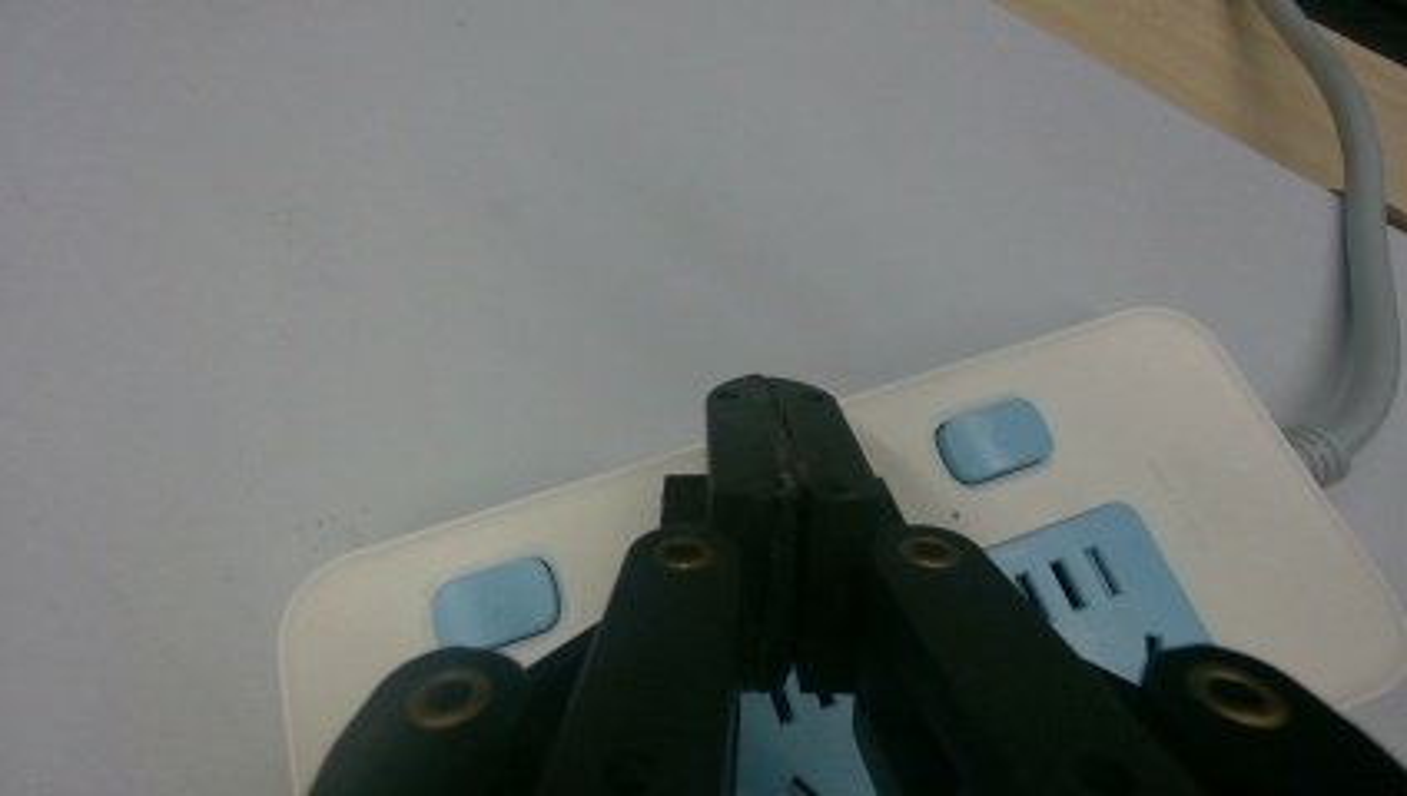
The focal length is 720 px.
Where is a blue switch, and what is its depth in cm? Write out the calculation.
Location: (993, 439)
Edges: (945, 458), (1042, 425)
Apparent size = √((1042 − 945)² + (458 − 425)²) = 102 px
Real size ≈ 1.8 cm
Depth = focal length × real size ÷ apparent size = 720 × 1.8 ÷ 102 = 12.7 cm
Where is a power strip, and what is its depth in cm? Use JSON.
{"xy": [1086, 446], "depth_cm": 12.0}
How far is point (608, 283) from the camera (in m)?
0.16
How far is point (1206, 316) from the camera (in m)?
0.17
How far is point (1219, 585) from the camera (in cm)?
11.1
